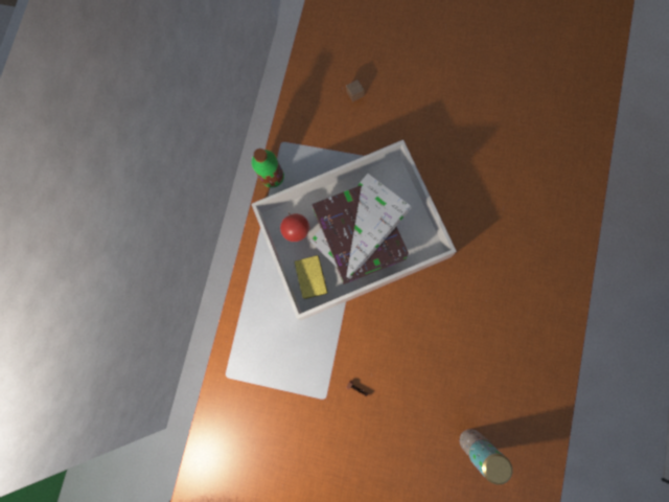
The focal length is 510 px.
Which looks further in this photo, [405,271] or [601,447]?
[601,447]

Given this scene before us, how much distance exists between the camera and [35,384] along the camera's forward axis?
3.644 feet

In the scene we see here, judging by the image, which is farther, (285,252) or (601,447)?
(601,447)

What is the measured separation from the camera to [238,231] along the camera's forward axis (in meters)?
2.071

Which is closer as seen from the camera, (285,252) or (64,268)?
(64,268)

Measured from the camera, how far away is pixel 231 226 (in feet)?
6.816

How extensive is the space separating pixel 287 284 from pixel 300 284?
36mm

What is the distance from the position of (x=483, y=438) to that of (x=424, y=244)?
46.2 cm

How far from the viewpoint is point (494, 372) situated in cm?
118.9

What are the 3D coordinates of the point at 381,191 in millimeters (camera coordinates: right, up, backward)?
(108, 137, -1174)

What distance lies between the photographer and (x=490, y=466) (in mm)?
905

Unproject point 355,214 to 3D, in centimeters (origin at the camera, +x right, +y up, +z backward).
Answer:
(5.0, 8.4, -118.4)

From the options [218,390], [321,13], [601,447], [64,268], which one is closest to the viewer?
[64,268]

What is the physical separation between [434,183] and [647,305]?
1.178 meters

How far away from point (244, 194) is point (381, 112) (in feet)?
3.040

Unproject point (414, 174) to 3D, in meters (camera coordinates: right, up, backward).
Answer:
(0.194, 0.186, -1.227)

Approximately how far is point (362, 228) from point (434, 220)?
7.39 inches

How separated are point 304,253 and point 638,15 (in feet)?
6.155

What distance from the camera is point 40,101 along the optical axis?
94.9 centimetres

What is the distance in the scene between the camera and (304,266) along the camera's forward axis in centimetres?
123.5

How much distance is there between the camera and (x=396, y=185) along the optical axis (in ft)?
4.216

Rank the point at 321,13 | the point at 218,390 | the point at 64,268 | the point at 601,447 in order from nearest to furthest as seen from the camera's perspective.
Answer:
1. the point at 64,268
2. the point at 218,390
3. the point at 321,13
4. the point at 601,447

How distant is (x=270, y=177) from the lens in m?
1.232
